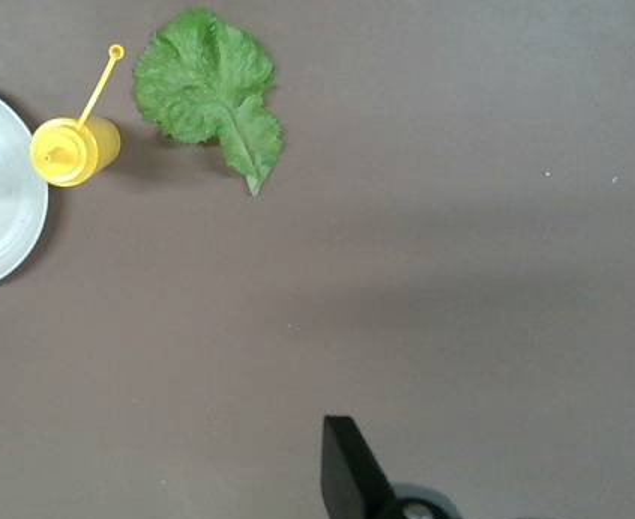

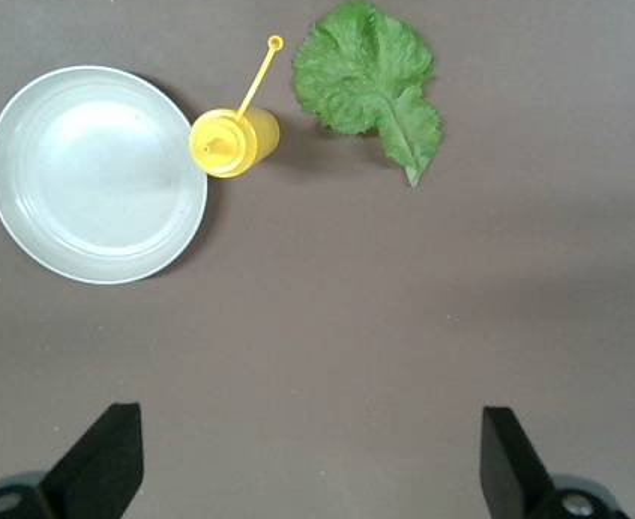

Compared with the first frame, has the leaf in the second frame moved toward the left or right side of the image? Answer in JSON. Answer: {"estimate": "right"}
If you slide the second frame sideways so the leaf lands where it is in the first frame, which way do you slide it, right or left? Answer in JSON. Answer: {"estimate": "left"}
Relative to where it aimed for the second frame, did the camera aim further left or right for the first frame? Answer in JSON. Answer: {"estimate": "right"}
